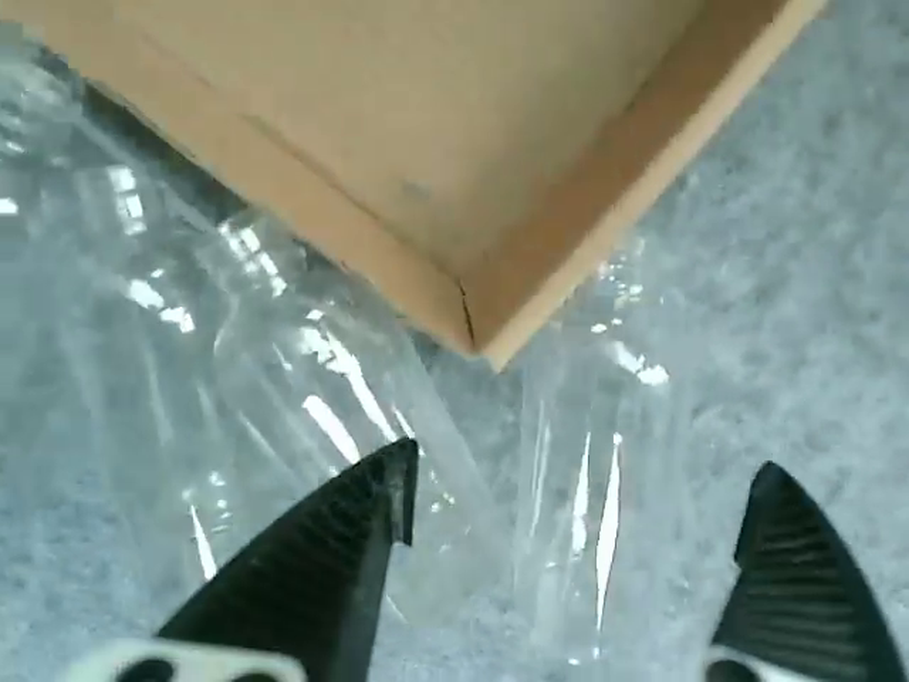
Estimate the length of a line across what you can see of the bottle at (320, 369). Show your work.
True span ≈ 12.9 cm
Opposite edges: (220, 244), (489, 581)
Apparent span = √((489 - 220)² + (581 - 244)²) = 431 px
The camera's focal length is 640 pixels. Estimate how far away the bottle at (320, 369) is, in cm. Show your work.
Distance from the camera = focal length × true span / apparent span = 640 × 12.9 / 431 = 19.2 cm
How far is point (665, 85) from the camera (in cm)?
14.4
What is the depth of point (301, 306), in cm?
17.2
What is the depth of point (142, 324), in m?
0.172
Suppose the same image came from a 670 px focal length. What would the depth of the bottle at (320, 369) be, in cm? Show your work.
Distance from the camera = focal length × true span / apparent span = 670 × 12.9 / 431 = 20.1 cm
